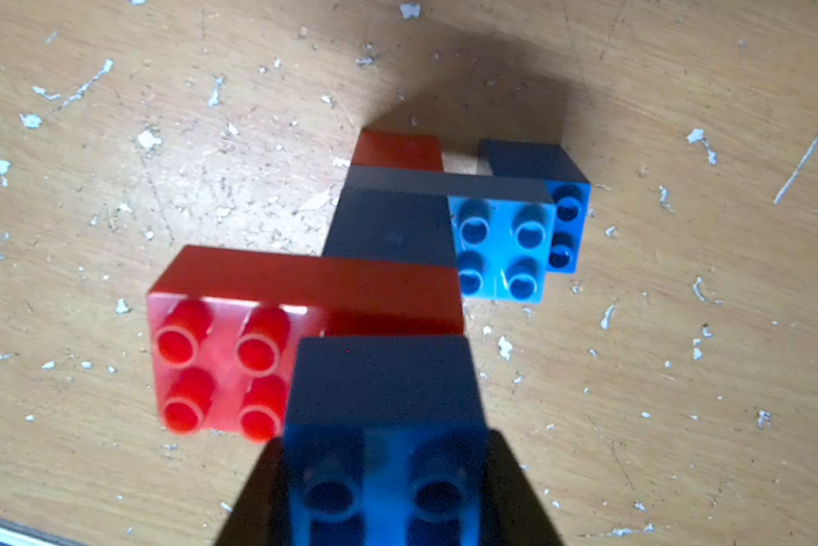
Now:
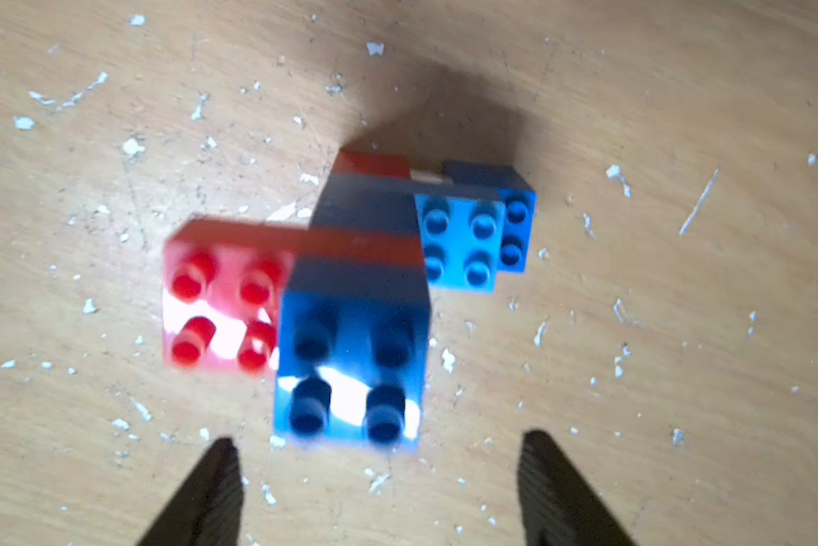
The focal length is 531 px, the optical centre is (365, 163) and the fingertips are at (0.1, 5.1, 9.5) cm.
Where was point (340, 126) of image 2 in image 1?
[374, 103]
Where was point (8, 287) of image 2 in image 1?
[38, 291]
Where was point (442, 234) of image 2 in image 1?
[481, 241]
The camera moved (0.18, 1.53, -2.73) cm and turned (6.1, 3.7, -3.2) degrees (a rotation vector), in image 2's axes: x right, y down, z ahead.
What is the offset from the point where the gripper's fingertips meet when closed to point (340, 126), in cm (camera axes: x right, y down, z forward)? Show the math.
In image 1: (374, 103)
Lens distortion: small
Without the rotation = (374, 103) rotated by (-6.1, -3.7, 3.2) degrees = (341, 159)
Parallax in y = 159 - 126 = 33 px
Pixels from centre = 159 - 163 = -4 px
Depth = (focal length * move down - pixels from centre * move ahead) / parallax = (531 * 1.53 - (-4) * (-2.73)) / 33 = (812.43 - 10.92) / 33 = 801.51 / 33 = 24.3 cm
Right of the camera = (x - centre x) * depth / focal length = (340 - 365) * 24.3 / 531 = -1.1 cm
Down from the camera = (y - centre y) * depth / focal length = (126 - 163) * 24.3 / 531 = -1.7 cm
Offset = (right, down, depth) - fingertips = (-1.1, -1.7, 24.3) - (0.1, 5.1, 9.5) = (-1.2, -6.8, 14.8) cm
Would closing now pinch that exact spot? no
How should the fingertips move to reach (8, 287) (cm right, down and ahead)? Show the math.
In image 1: (38, 291)
Lens distortion: small
Without the rotation = (38, 291) rotated by (-6.1, -3.7, 3.2) degrees = (-32, 339)
Parallax in y = 339 - 287 = 52 px
Pixels from centre = 339 - 163 = 176 px
Depth = (focal length * move down - pixels from centre * move ahead) / parallax = (531 * 1.53 - 176 * (-2.73)) / 52 = (812.43 - (-480.48)) / 52 = 1292.91 / 52 = 24.9 cm
Right of the camera: about -16.9 cm
Down from the camera: about 5.5 cm
Offset = (right, down, depth) - fingertips = (-16.9, 5.5, 24.9) - (0.1, 5.1, 9.5) = (-17.0, 0.4, 15.4) cm
Would closing now pinch that exact spot? no
